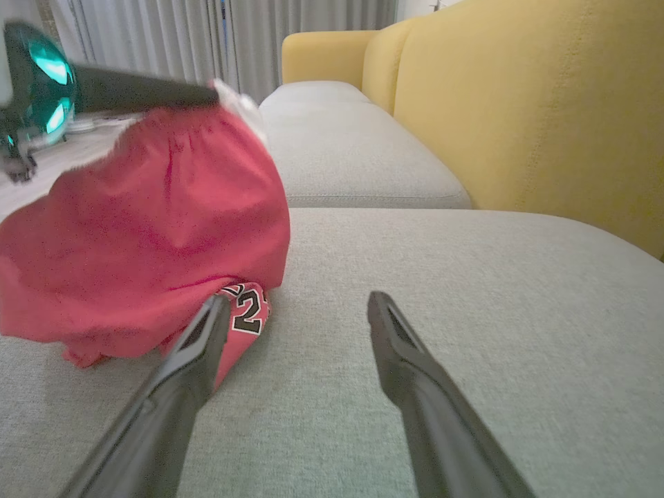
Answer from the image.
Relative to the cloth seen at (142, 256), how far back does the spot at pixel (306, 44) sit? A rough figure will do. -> Looks like 232 cm.
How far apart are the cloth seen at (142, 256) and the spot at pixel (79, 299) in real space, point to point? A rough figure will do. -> ~4 cm
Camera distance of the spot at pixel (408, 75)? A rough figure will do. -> I'd estimate 133 cm.
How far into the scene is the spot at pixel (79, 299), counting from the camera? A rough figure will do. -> It's roughly 17 cm from the lens.
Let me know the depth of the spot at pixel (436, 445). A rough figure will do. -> It's about 6 cm away.
